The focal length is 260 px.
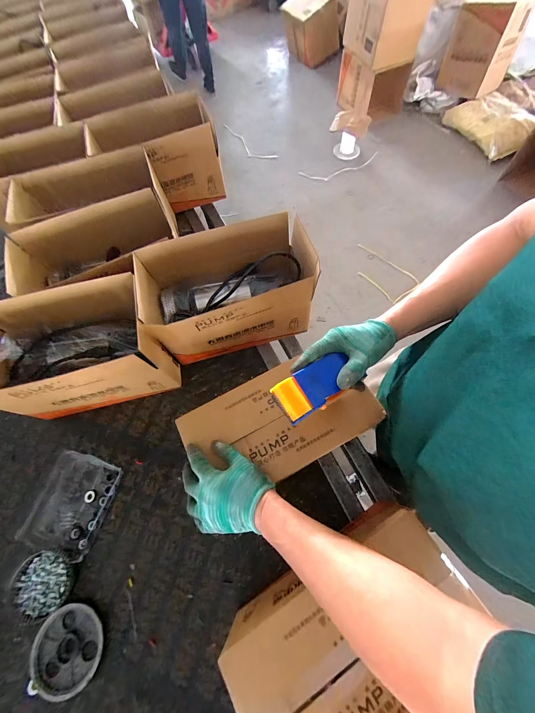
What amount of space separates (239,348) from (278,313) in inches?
6.24

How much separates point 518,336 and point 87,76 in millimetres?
1424

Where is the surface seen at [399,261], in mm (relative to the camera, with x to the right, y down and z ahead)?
(834, -601, 1656)

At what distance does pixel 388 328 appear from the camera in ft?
1.332

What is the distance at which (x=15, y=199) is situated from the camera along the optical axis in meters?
0.692

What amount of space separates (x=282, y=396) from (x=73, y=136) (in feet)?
3.093

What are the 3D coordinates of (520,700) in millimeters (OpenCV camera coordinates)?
(161, 218, 169)

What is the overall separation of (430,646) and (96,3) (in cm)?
183.2

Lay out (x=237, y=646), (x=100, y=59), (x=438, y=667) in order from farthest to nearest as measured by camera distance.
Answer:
(x=100, y=59)
(x=237, y=646)
(x=438, y=667)

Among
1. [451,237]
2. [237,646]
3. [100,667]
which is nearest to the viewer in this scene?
[237,646]

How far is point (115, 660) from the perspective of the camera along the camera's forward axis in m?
0.467

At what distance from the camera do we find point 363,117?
197.4 cm

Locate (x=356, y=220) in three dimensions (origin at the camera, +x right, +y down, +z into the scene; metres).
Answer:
(0.658, -0.995, 1.921)

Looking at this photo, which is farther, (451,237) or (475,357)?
(451,237)

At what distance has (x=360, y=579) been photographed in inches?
10.92

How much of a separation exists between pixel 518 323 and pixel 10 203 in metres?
1.065

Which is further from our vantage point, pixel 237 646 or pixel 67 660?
pixel 67 660

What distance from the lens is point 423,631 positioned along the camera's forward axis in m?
0.232

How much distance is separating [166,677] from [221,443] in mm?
412

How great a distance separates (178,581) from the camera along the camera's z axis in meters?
0.507

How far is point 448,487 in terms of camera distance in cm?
27.2

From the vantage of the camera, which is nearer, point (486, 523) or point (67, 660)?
point (486, 523)

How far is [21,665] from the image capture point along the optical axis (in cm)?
47.8
